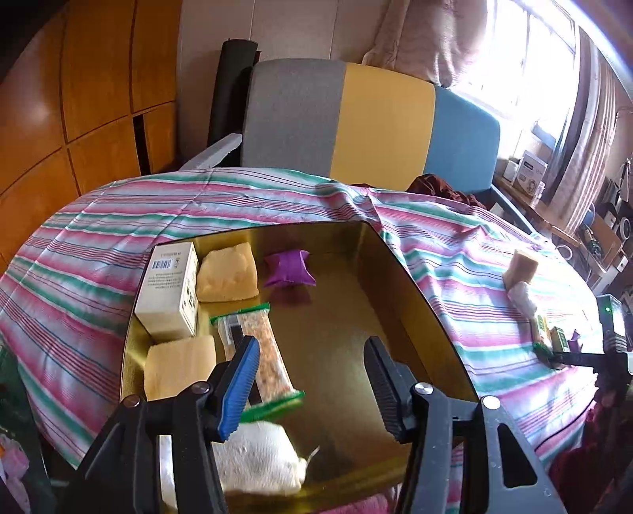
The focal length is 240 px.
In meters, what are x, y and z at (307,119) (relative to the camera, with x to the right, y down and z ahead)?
(-0.014, -0.587, 0.773)

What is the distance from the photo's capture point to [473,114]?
673mm

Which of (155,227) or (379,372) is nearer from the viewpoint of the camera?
(379,372)

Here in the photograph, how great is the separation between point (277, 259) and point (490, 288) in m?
0.34

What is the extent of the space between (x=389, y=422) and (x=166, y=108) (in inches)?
53.66

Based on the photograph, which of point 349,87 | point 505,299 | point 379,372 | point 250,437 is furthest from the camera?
point 349,87

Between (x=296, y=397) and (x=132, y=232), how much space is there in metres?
0.37

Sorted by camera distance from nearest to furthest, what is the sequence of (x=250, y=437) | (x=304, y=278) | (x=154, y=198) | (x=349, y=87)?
1. (x=250, y=437)
2. (x=304, y=278)
3. (x=154, y=198)
4. (x=349, y=87)

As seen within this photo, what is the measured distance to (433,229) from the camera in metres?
0.41

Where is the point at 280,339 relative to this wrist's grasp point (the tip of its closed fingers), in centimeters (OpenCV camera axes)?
(-2.9, 2.7, 9.9)

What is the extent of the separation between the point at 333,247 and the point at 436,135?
0.81m

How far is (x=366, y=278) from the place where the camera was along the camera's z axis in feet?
0.98

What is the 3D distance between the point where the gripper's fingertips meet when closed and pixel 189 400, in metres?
0.08

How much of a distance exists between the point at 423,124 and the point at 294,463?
1.03 m

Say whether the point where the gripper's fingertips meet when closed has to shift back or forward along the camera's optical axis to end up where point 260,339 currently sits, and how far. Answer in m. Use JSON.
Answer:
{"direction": "forward", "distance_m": 0.070}

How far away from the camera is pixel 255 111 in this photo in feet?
2.53

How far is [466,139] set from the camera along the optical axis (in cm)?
72.9

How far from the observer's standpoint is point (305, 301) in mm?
265

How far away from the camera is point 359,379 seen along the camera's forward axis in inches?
8.13

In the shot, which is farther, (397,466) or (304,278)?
(304,278)

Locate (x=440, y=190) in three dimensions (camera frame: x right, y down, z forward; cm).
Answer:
(38.6, -25.5, 61.9)

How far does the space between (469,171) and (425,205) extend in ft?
2.17

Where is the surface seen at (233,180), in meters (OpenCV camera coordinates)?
(-0.152, -0.188, 0.437)

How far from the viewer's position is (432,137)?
749 millimetres

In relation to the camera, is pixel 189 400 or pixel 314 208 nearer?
pixel 189 400

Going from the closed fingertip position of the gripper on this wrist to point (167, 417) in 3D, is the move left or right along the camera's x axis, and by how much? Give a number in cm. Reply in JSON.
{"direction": "left", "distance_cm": 4.7}

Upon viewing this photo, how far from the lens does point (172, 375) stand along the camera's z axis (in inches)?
6.03
